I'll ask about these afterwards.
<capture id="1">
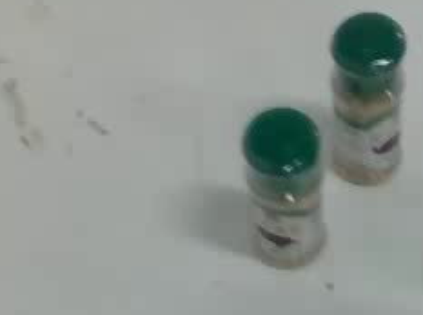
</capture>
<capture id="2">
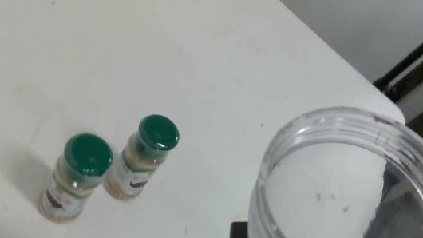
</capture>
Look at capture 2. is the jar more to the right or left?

left

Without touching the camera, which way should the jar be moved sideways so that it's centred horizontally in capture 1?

left

